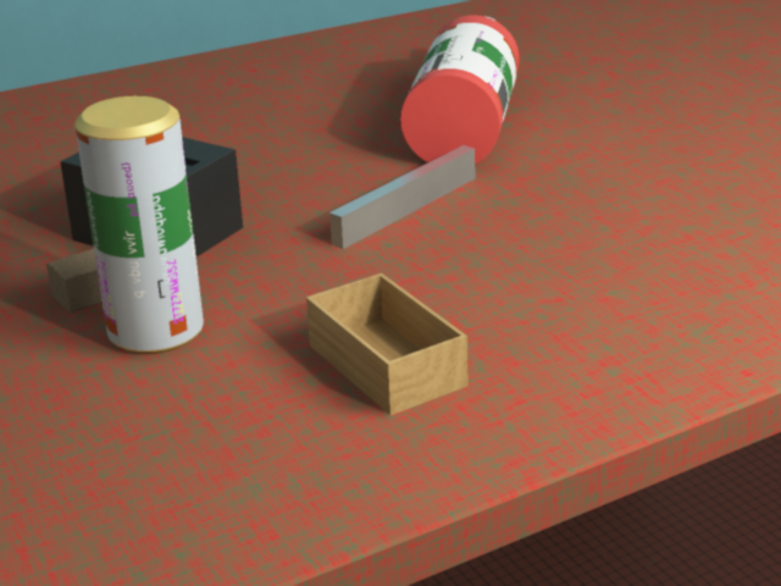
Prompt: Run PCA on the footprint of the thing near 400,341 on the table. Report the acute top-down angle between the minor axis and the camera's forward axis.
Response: about 58 deg

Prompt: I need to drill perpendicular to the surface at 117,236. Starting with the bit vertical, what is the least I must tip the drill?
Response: about 90 deg

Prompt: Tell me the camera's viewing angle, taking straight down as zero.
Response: about 61 deg

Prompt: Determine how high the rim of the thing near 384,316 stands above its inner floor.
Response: about 1.1 in

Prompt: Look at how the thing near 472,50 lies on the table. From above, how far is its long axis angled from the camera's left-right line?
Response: about 80 deg

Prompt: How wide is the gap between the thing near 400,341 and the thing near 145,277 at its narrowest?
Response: about 2.5 in

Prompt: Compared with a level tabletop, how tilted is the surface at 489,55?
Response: about 36 deg

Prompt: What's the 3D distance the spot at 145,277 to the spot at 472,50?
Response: about 13.9 in

